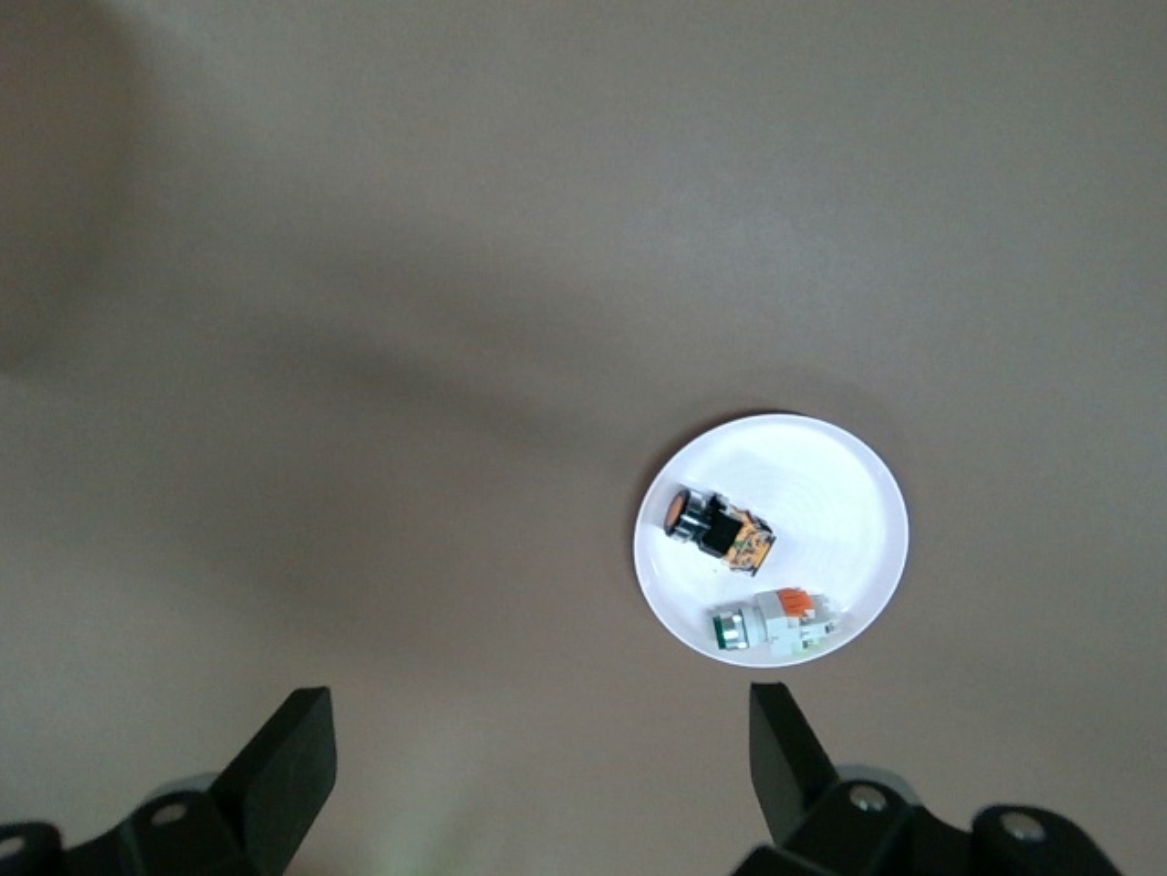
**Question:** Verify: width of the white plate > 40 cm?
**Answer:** no

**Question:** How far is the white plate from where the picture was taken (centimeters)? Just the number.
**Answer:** 47.9

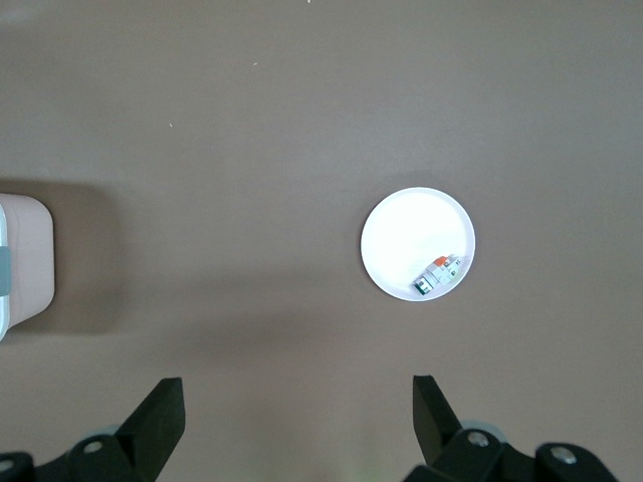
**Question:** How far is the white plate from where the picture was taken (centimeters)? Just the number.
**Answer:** 63.4

